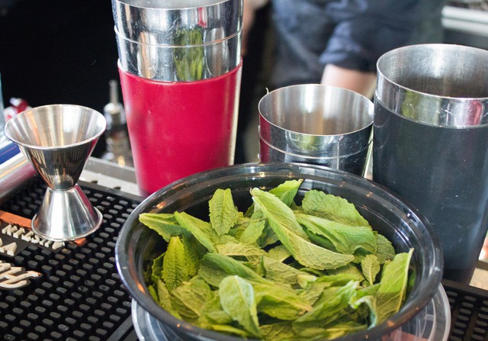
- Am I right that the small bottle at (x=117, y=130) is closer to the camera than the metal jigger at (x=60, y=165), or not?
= no
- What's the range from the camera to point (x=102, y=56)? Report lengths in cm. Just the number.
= 103.9
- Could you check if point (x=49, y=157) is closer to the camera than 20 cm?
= no
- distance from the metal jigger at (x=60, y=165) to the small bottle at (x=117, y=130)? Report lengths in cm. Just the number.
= 53.7
